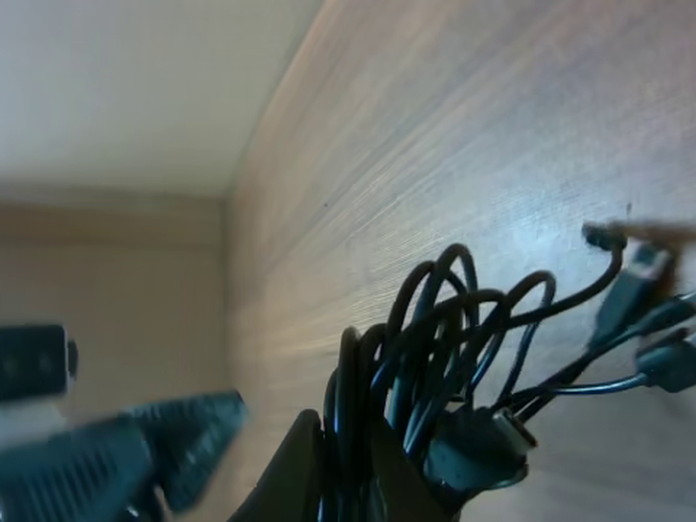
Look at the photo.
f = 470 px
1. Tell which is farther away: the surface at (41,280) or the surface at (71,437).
surface at (41,280)
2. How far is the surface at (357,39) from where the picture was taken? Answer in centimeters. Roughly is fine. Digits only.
45
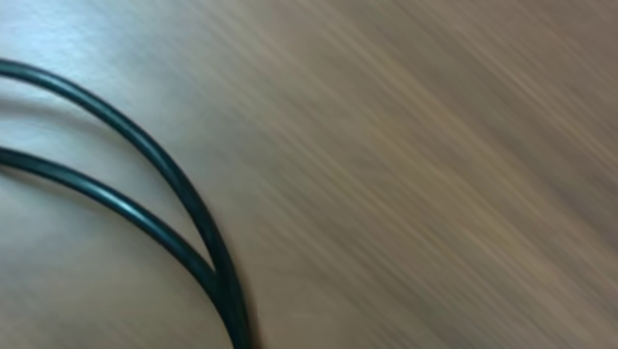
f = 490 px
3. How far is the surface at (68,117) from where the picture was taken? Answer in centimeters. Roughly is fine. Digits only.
10
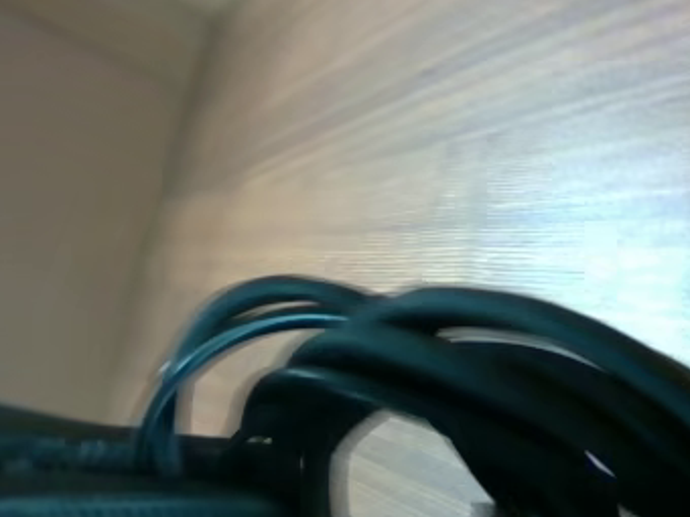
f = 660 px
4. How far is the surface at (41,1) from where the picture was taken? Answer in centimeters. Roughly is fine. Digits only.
85
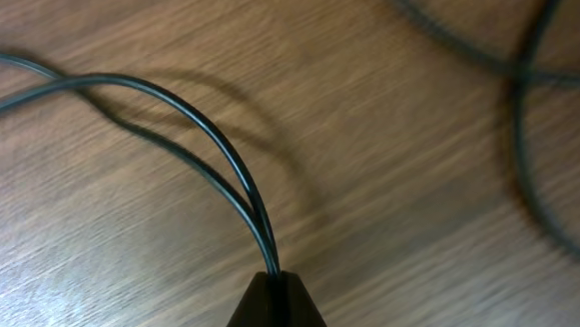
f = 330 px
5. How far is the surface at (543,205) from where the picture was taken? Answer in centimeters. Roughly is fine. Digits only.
11
